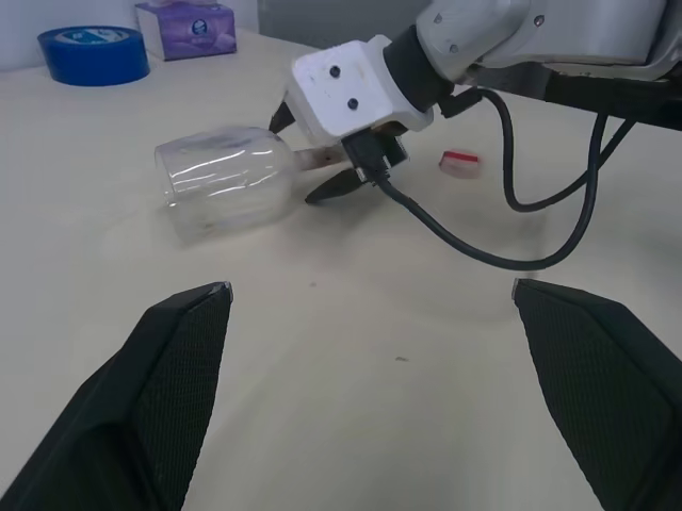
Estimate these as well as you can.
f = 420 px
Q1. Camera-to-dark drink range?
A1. This photo doesn't show any dark drink.

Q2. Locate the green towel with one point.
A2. I can't spot any green towel.

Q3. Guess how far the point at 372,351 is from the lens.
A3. 9.2 inches or so.

